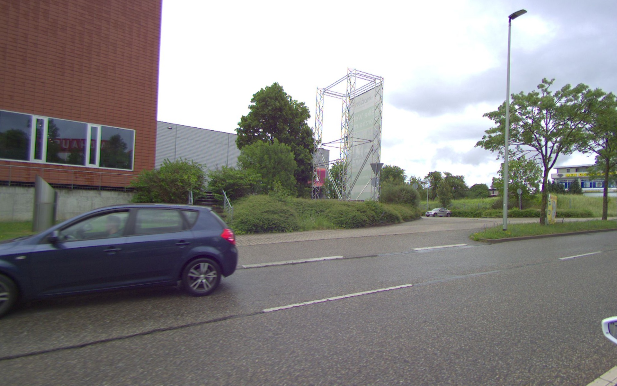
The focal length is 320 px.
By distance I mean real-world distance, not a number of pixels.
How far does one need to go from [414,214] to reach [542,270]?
60.5ft

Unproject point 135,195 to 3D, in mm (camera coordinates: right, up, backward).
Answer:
(-9978, 21, -17997)

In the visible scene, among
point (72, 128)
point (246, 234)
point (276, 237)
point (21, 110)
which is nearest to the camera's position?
point (246, 234)

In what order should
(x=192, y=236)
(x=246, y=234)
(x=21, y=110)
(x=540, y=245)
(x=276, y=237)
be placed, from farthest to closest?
(x=21, y=110), (x=540, y=245), (x=276, y=237), (x=246, y=234), (x=192, y=236)

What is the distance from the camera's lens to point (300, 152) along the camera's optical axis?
2629cm

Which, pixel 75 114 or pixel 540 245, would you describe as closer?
pixel 540 245

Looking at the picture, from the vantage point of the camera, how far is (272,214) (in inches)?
546

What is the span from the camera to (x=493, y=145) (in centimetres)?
1995

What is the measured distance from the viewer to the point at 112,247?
4611mm

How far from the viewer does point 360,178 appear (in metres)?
24.4

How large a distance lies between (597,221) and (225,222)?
2424 centimetres

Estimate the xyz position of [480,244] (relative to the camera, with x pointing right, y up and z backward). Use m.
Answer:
(6.08, -1.69, -11.35)

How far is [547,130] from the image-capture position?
17.5 meters

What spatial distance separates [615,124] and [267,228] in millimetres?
20465

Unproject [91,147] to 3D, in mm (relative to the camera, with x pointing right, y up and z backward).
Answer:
(-16248, 3434, -23464)

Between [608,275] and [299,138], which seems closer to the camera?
[608,275]

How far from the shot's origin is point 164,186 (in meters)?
16.9

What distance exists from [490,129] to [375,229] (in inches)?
512

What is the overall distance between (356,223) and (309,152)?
13174 mm

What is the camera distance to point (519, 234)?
14.3m

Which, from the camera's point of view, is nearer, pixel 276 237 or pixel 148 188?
pixel 276 237

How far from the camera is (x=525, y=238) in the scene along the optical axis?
13.4 m

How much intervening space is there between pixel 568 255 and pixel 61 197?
22.3 metres
